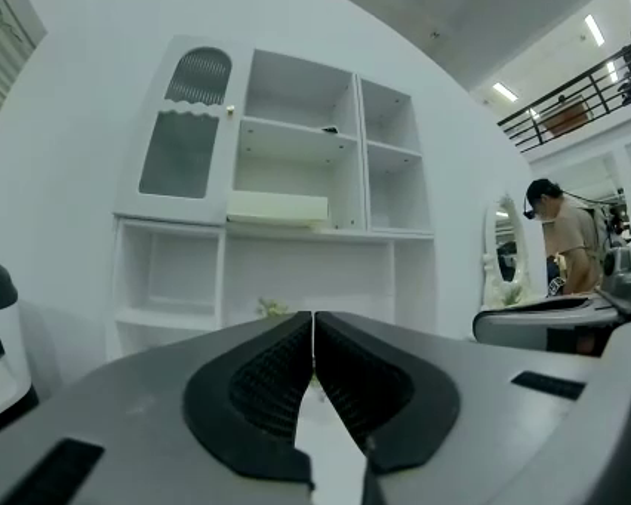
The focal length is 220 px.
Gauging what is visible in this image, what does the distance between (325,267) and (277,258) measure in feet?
0.596

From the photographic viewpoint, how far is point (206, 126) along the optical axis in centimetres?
49.5

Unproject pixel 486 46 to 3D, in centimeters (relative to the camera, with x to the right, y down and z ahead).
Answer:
(430.3, -464.1, 317.0)

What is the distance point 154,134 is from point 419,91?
1481 millimetres

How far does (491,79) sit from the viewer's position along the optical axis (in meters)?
3.750

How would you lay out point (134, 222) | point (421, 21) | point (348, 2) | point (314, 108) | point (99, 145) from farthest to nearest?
point (421, 21) > point (348, 2) > point (314, 108) > point (99, 145) > point (134, 222)

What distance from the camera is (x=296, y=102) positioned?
0.818m

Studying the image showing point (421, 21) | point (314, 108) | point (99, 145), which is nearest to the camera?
point (99, 145)

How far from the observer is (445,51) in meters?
3.508

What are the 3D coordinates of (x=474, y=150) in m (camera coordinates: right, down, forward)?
(1.120, -0.653, 1.258)

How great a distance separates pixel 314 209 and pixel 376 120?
2.455 ft

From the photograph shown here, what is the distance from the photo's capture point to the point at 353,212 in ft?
2.302

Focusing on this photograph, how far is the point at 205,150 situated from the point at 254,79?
1.464 ft

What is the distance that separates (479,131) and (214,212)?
1.888 metres

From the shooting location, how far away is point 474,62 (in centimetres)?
355.6

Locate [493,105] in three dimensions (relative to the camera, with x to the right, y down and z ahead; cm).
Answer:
(513.6, -379.6, 444.2)

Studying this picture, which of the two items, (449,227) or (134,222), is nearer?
(134,222)

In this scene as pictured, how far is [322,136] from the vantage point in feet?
2.102

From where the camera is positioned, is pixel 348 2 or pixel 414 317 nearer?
pixel 414 317

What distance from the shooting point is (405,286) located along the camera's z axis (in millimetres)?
888

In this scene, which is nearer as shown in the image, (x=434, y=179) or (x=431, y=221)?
(x=431, y=221)

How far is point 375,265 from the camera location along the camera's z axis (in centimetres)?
92.1

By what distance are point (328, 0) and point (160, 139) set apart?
1.634m
